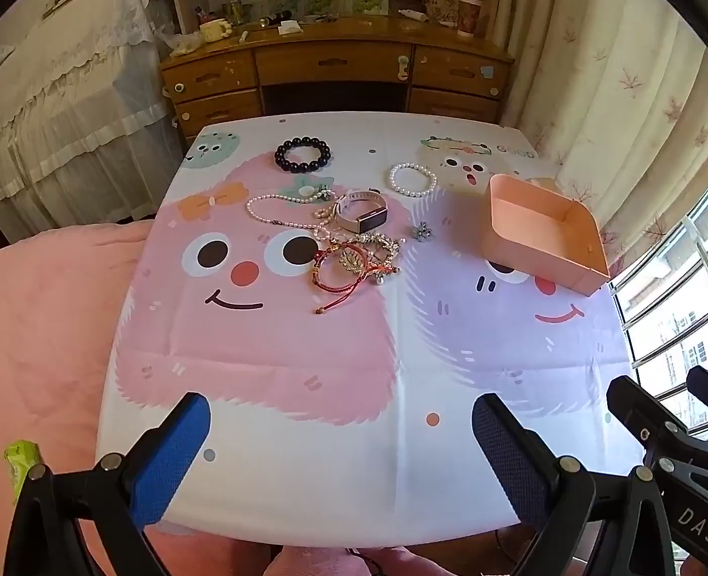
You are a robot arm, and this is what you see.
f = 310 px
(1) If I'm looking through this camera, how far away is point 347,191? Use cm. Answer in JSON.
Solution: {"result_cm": 41.4}
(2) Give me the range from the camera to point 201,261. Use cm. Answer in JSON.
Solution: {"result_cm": 35.3}
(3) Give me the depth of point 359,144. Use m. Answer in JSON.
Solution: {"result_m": 0.476}
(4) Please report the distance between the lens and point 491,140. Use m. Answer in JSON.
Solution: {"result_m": 0.510}
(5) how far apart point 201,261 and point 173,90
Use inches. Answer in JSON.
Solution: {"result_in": 35.9}
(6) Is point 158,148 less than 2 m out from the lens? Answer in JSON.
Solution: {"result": true}
